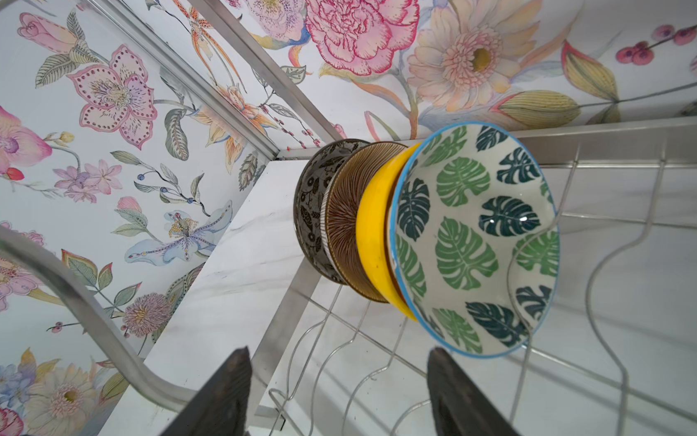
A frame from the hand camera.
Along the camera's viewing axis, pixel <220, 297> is 48.7 cm out.
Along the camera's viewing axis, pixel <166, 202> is 59.4 cm out.
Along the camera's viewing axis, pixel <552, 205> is 17.8 cm out.
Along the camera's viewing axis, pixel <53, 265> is 16.2 cm out.
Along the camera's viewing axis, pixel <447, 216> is 20.2 cm out.
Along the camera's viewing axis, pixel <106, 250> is 54.0 cm out.
